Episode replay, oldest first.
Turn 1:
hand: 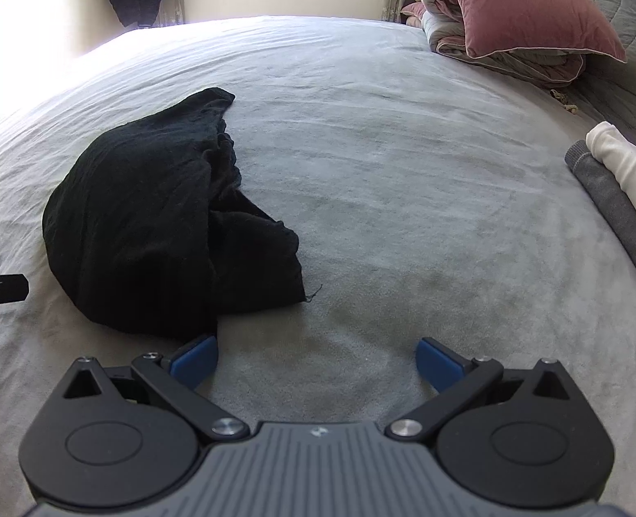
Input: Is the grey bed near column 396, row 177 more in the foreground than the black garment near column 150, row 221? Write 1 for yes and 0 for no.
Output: 0
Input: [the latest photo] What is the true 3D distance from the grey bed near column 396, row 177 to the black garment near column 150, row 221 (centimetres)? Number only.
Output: 18.3
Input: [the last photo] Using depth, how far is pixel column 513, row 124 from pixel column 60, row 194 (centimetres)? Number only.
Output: 52.3
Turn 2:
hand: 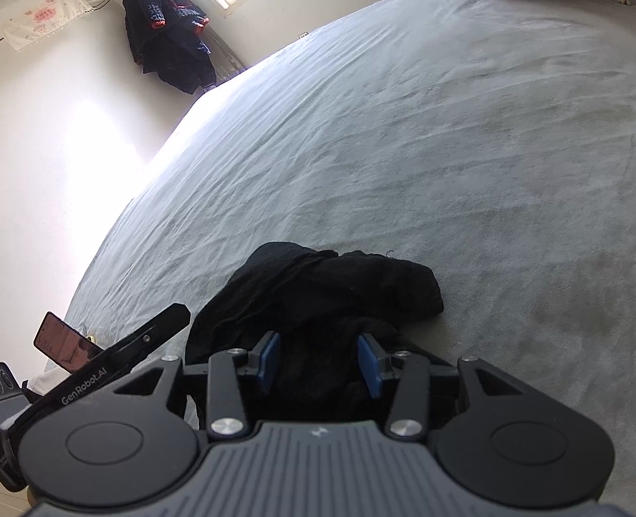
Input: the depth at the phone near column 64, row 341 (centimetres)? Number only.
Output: 38.1
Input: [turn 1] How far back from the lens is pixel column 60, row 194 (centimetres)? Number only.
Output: 16.1
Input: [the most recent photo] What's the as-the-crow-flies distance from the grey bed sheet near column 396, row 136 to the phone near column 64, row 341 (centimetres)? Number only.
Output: 60.8
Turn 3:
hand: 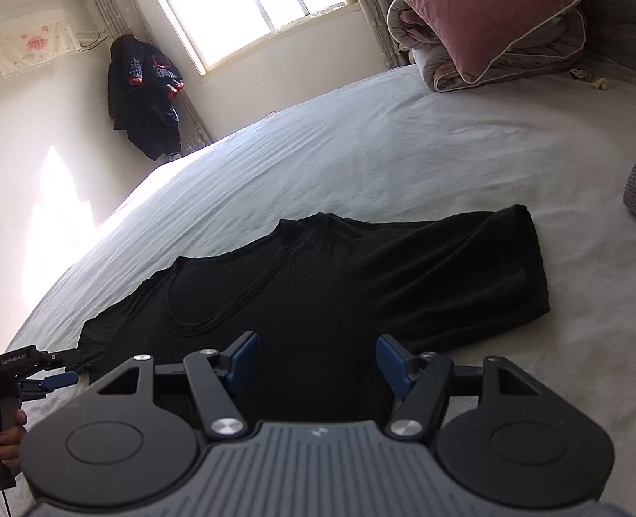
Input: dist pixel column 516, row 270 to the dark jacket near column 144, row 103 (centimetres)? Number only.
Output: 249.4
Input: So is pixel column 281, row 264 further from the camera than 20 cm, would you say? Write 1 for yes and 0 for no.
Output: 1
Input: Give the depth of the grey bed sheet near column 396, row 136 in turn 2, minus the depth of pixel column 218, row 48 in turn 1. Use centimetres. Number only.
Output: -23.7
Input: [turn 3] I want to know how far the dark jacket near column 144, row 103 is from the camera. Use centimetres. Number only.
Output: 182.5
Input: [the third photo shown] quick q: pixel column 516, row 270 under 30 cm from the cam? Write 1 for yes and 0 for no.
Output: 1
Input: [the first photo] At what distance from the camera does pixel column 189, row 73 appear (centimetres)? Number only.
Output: 42.7
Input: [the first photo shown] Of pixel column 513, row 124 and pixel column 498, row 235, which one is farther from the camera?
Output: pixel column 513, row 124
